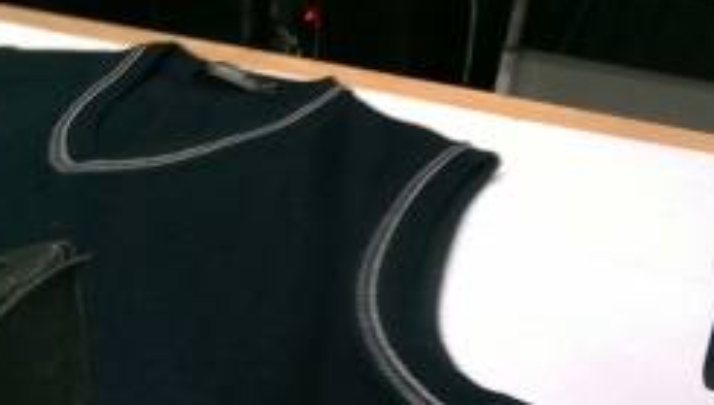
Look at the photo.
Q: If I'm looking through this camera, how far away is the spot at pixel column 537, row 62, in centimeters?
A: 162.9 cm
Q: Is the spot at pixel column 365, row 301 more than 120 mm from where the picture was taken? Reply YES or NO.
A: YES
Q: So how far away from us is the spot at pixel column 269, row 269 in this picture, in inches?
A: 9.7 in
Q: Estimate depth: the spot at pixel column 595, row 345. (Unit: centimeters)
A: 23.5 cm
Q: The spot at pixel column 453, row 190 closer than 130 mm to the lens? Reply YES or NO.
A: NO
